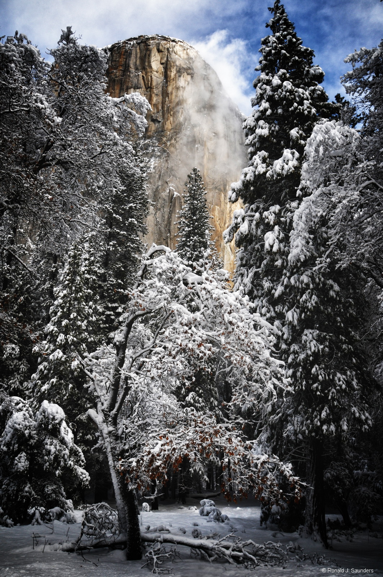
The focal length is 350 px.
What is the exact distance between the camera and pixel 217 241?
48.3m

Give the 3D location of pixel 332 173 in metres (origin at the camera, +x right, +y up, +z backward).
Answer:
(3.18, 2.58, -7.91)

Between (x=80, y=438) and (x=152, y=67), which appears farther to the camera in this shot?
(x=152, y=67)

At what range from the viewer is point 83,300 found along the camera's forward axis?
15.4 meters

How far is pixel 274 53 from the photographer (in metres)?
12.9

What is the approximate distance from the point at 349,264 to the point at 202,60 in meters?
65.1

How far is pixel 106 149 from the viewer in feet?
22.7

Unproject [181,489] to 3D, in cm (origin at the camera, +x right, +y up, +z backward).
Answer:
(-49, -948, -1656)

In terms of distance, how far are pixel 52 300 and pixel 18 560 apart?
12340mm

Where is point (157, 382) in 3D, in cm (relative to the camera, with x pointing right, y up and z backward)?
(-71, -197, -740)

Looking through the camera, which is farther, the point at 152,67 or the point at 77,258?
the point at 152,67

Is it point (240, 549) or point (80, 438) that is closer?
point (240, 549)

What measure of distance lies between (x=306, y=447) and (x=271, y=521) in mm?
4137

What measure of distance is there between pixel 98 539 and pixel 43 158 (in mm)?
7218

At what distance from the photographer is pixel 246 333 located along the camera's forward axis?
20.2 feet

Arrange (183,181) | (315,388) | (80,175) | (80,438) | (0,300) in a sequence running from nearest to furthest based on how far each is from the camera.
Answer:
(0,300), (80,175), (315,388), (80,438), (183,181)

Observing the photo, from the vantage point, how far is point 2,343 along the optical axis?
5352 mm

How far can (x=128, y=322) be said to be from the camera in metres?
7.09

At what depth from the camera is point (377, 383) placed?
386 inches

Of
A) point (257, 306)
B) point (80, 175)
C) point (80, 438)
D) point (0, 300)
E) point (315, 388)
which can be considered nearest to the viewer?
point (0, 300)

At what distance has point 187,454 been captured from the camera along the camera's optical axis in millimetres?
5750

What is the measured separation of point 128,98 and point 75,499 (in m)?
13.3

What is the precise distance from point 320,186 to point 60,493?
10828mm
